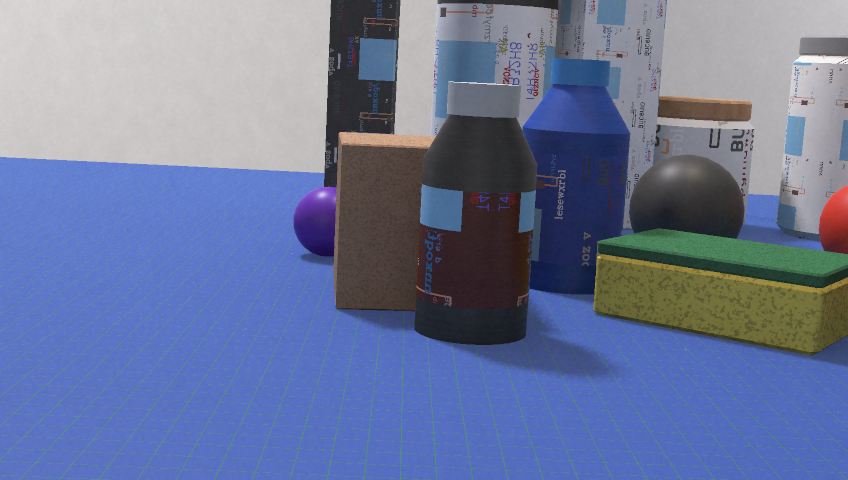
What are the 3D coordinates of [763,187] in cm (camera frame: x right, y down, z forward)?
(117.1, -18.1, 379.1)

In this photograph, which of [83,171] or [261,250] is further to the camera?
[83,171]

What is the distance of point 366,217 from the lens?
491 mm

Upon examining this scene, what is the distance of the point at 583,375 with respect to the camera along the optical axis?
409 mm

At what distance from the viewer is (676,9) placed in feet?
13.188

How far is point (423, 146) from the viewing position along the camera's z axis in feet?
1.607

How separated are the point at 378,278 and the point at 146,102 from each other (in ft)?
9.560

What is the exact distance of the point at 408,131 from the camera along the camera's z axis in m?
3.931

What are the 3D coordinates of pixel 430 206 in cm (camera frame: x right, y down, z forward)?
(0.3, -1.4, 44.8)

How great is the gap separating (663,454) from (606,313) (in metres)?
0.185

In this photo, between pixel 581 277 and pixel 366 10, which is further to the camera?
pixel 366 10

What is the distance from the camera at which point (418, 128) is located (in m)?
3.959

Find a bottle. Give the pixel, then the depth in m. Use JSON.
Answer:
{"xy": [576, 175], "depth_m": 0.549}

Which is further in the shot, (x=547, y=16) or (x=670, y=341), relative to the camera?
(x=547, y=16)

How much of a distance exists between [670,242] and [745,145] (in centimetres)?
32.0

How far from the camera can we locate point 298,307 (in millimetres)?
497

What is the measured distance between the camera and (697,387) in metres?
0.401

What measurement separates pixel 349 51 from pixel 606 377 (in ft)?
1.238
